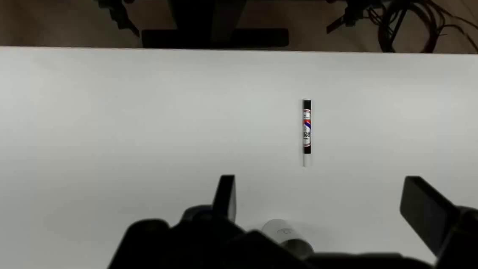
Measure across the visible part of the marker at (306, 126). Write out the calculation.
True span: about 14.5 cm
Opposite edges: (306, 99), (306, 166)
Span in pixels = 166 - 99 = 67 px
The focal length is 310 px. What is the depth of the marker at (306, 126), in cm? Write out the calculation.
Depth = focal length * true span / span in pixels = 310 * 14.5 / 67 = 67.1 cm
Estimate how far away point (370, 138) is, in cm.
71.0
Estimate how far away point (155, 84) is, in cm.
60.4
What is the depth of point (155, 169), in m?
0.624
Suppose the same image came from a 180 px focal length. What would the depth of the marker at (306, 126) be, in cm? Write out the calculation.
Depth = focal length * true span / span in pixels = 180 * 14.5 / 67 = 39.0 cm
